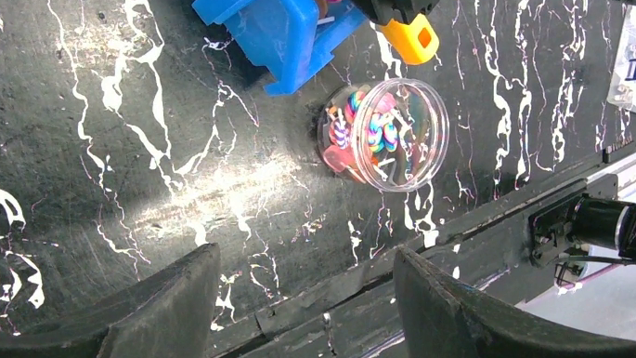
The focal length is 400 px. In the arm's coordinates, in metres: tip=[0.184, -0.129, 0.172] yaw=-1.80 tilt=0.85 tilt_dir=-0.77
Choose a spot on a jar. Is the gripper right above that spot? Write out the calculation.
Jar: pixel (382, 120)
Where the gripper would land: (193, 196)
Offset right in the picture ≈ 0.135 m
Offset up in the picture ≈ 0.053 m
Picture right, in the arm's axes = (cos(yaw), sin(yaw)) = (cos(-1.80), sin(-1.80)) = (-0.227, -0.974)
Picture up, in the arm's axes = (-sin(yaw), cos(yaw)) = (0.974, -0.227)
Move = offset right · picture right + offset up · picture up = 0.135 · (-0.227, -0.974) + 0.053 · (0.974, -0.227) = (0.021, -0.144) m
New position = tip + move = (0.184, -0.129) + (0.021, -0.144) = (0.205, -0.273) m
Distance to move = √(0.021² + (-0.144)²) = 0.146 m
Lined up (within 0.02 m)? 0.146 ≥ 0.02, so no
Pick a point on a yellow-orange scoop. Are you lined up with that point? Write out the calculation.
Yellow-orange scoop: pixel (412, 38)
Where the gripper would land: (193, 196)
Offset right in the picture ≈ 0.114 m
Offset up in the picture ≈ 0.101 m
Picture right, in the arm's axes = (cos(yaw), sin(yaw)) = (cos(-1.80), sin(-1.80)) = (-0.227, -0.974)
Picture up, in the arm's axes = (-sin(yaw), cos(yaw)) = (0.974, -0.227)
Move = offset right · picture right + offset up · picture up = 0.114 · (-0.227, -0.974) + 0.101 · (0.974, -0.227) = (0.072, -0.134) m
New position = tip + move = (0.184, -0.129) + (0.072, -0.134) = (0.256, -0.263) m
Distance to move = √(0.072² + (-0.134)²) = 0.152 m
Lined up (within 0.02 m)? 0.152 ≥ 0.02, so no
